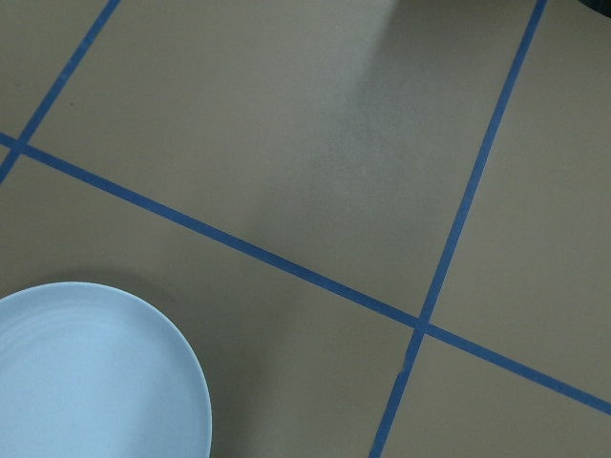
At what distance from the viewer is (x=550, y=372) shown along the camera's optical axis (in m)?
0.403

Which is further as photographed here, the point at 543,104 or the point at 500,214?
the point at 543,104

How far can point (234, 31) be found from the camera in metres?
0.446

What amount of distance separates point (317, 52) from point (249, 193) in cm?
16.5

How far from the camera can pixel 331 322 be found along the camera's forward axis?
39.4 centimetres

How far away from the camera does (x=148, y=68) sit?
0.429m

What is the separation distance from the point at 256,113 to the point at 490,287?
278 mm

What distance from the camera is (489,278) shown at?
1.364 ft

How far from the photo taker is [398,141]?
0.437m

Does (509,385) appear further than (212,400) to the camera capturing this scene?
Yes

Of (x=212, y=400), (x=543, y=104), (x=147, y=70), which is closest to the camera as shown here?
(x=212, y=400)

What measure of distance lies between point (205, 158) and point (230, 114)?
0.050 m

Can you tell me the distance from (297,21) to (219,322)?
31.1cm

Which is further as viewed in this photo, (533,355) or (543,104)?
(543,104)

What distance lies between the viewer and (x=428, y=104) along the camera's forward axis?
448mm

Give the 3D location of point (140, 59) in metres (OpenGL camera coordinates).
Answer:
(-0.162, 0.164, -0.430)

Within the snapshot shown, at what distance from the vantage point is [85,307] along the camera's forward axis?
369 mm

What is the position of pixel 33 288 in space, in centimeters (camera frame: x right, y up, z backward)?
(-22.2, -5.0, -35.8)

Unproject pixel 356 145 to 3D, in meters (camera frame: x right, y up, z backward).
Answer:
(0.049, 0.080, -0.432)

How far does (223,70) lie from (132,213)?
166mm

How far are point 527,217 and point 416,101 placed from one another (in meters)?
0.158

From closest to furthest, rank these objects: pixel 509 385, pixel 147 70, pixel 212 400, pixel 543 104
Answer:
pixel 212 400
pixel 509 385
pixel 147 70
pixel 543 104

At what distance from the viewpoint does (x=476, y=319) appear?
407 mm
